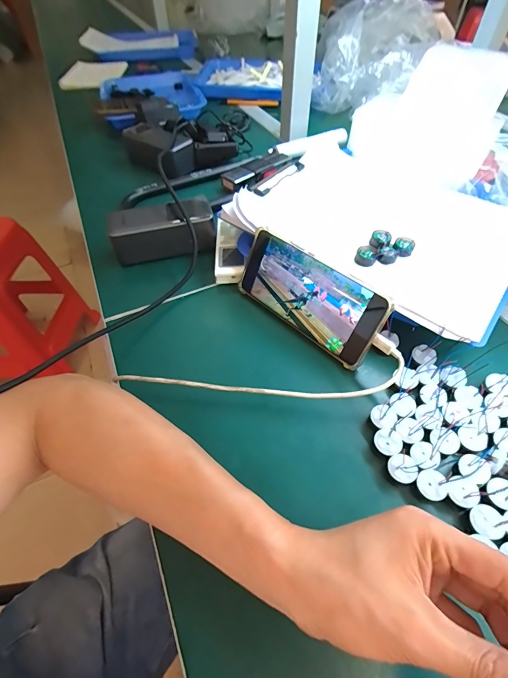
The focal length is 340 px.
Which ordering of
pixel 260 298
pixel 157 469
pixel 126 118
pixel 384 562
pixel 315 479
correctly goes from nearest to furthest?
1. pixel 384 562
2. pixel 157 469
3. pixel 315 479
4. pixel 260 298
5. pixel 126 118

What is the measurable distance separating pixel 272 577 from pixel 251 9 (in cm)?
158.3

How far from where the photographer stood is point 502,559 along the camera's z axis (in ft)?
0.500

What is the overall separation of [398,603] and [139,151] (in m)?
0.696

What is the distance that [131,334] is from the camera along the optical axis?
0.364 metres

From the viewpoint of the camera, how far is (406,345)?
33.4 centimetres

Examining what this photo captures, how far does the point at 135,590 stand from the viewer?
0.432 m

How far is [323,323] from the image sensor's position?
34.0 centimetres

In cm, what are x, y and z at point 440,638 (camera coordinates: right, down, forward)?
(8.0, 12.8, 14.4)

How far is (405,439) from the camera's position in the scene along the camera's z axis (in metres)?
0.276

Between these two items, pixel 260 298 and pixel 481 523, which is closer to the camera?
pixel 481 523

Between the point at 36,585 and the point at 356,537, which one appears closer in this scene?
the point at 356,537

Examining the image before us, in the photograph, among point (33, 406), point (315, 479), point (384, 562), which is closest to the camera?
point (384, 562)

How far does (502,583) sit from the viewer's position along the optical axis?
149 mm

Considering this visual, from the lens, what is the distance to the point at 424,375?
311 mm

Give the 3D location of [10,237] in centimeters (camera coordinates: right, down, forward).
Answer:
(-59.4, -24.7, 82.1)

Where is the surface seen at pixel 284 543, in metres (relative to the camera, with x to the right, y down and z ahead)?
(0.017, 0.113, 0.186)

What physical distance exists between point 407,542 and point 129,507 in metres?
0.167

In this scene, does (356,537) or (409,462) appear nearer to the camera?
(356,537)

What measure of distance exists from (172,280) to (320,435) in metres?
0.247

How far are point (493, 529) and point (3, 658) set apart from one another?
47.6 centimetres

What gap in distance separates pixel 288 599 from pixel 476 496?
16.4 cm

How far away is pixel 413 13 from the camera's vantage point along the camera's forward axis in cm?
76.7
